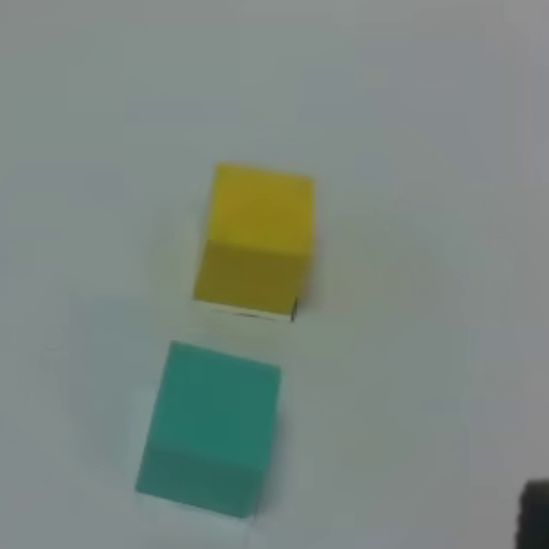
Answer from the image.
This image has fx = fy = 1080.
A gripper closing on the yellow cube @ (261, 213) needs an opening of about 41 millimeters.
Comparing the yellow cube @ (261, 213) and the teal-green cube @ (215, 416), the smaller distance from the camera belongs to the teal-green cube.
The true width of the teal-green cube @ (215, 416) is 40 millimeters.
